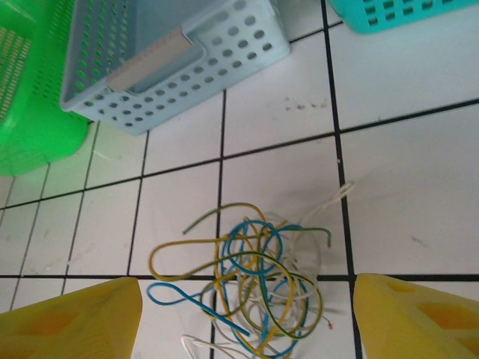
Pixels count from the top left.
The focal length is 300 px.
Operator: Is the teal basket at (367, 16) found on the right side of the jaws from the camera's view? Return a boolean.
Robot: True
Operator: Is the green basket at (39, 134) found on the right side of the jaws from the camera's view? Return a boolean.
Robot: False
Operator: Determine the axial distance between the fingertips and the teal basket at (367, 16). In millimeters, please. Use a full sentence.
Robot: The fingertips would come level with the teal basket at (367, 16) after a forward move of 161 millimeters.
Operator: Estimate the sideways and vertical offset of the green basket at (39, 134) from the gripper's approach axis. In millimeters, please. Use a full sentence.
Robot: Aligning the claw with the green basket at (39, 134) in gripper coordinates takes 230 millimeters to the left and 27 millimeters down.
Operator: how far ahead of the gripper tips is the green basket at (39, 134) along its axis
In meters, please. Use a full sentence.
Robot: Depth-wise, along the approach, the green basket at (39, 134) lies in front of the fingers by 0.252 meters.
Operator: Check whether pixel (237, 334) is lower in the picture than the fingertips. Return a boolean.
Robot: True.
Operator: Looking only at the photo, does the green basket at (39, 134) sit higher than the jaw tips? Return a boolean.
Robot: True.
